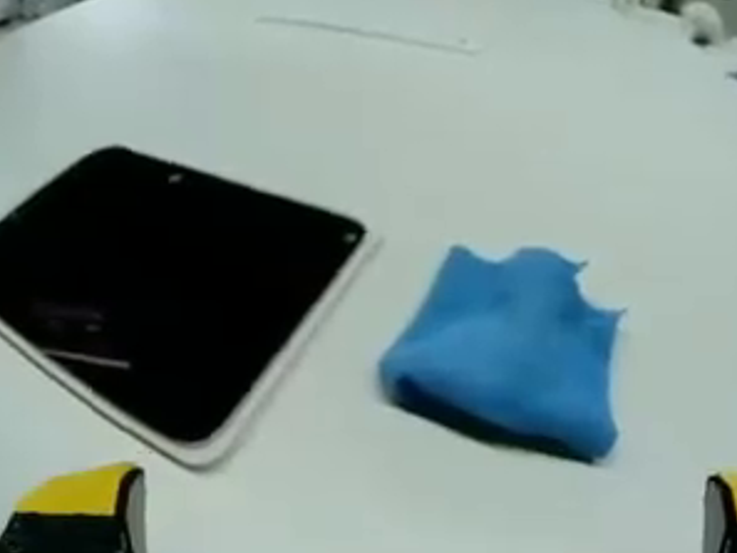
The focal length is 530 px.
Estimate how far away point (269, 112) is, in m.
0.408
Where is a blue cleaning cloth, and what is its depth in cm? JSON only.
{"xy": [504, 350], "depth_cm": 21.1}
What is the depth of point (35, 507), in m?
0.073
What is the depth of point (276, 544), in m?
0.159
